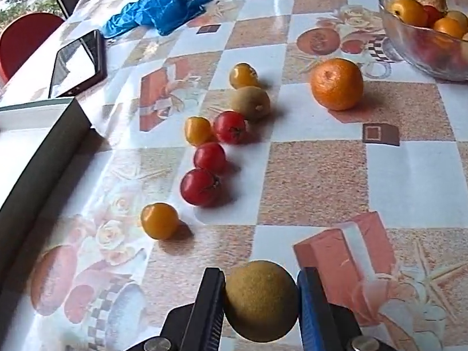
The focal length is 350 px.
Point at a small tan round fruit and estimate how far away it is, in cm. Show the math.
Location: (262, 294)
Opposite edges: (261, 260), (261, 342)
Size in the image = 342 - 260 = 82 px
True size ≈ 2.6 cm
Distance from the camera = focal length · true size / size in the image = 350 · 2.6 / 82 = 11.1 cm
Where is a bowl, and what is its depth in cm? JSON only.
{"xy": [453, 59], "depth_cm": 21.6}
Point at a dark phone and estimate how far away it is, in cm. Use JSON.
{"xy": [81, 59], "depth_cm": 39.5}
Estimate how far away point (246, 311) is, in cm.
10.3
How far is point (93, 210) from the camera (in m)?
0.24
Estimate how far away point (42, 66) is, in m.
0.44
